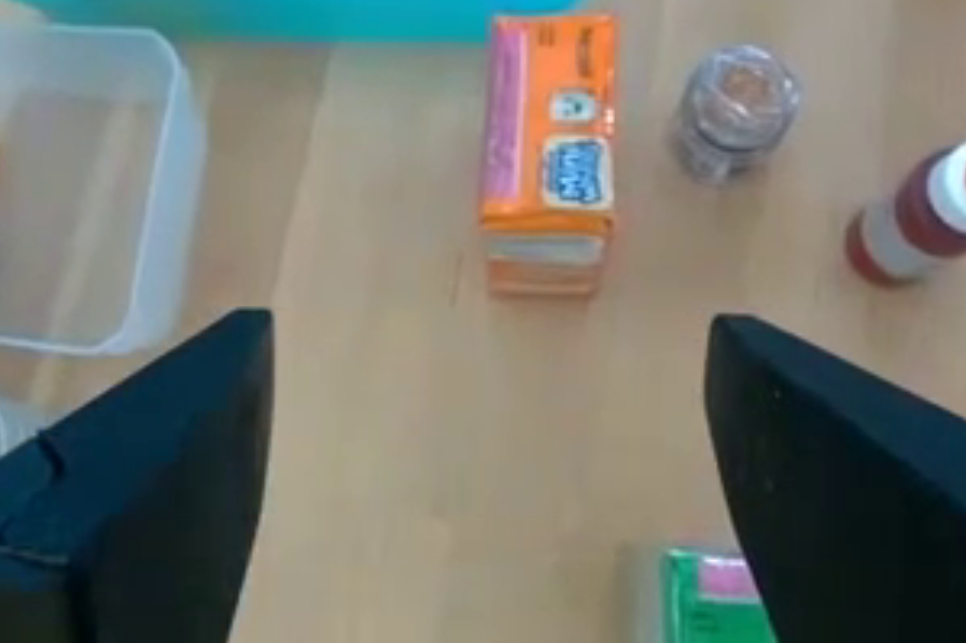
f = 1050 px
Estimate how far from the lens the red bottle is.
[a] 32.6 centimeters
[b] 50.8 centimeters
a

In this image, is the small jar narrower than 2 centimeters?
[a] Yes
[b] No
b

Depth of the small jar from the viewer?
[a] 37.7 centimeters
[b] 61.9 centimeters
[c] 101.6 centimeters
a

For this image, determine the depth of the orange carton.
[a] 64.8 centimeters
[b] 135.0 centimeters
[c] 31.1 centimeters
c

